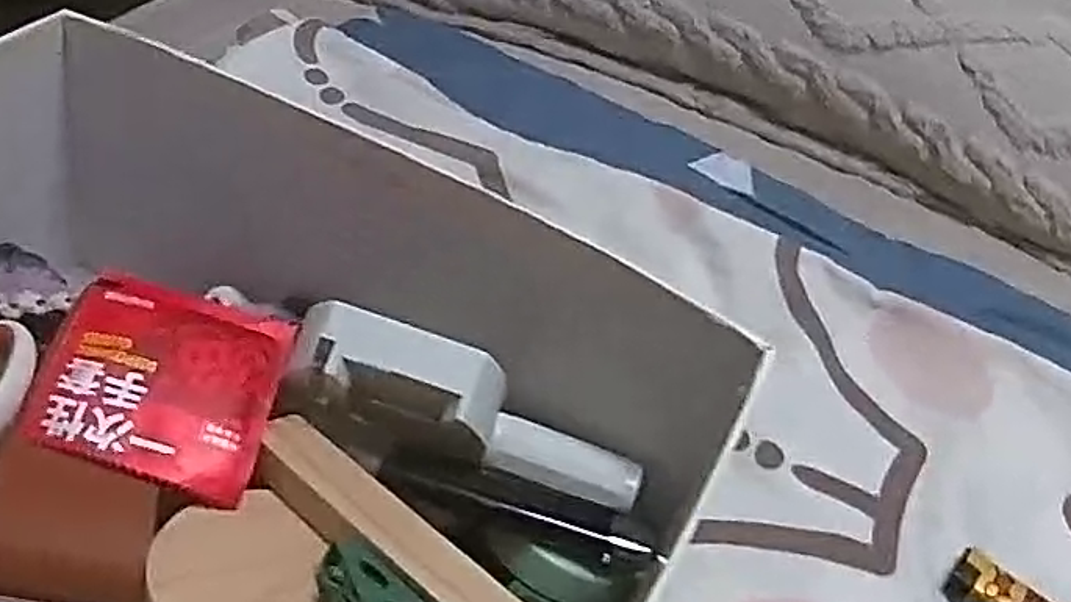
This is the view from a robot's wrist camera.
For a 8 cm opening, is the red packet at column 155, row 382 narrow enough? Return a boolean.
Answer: True
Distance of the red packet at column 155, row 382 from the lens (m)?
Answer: 0.259 m.
